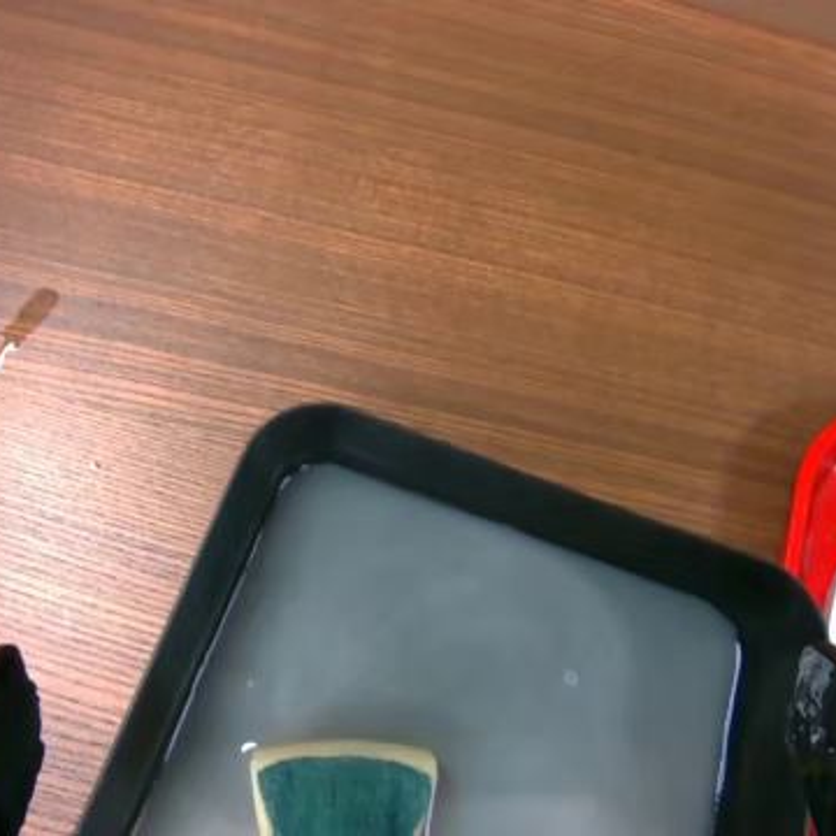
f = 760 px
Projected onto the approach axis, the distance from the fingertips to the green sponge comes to 73 mm.
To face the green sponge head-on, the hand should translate 21 mm left and 113 mm down.
